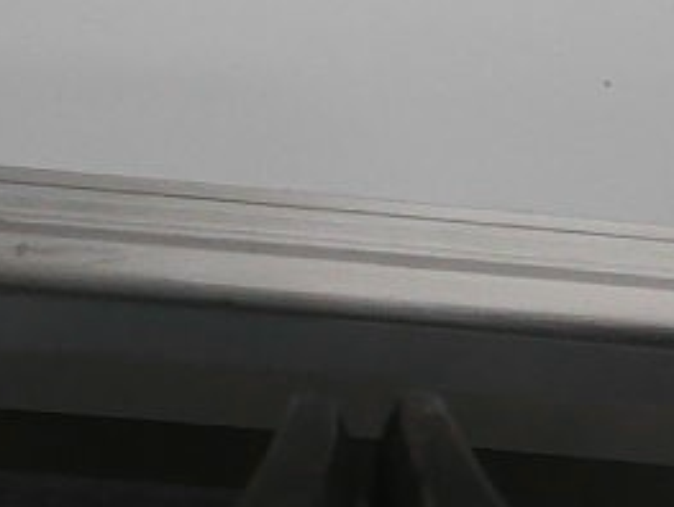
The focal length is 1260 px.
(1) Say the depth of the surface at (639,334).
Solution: 0.195 metres
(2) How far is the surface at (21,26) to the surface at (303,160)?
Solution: 0.052 metres
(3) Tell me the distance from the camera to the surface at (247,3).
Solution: 0.210 metres
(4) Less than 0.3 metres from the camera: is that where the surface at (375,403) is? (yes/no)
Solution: yes
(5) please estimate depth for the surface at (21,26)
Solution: 0.210 metres
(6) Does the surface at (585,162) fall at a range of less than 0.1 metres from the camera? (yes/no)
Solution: no
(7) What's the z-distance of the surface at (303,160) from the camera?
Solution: 0.211 metres
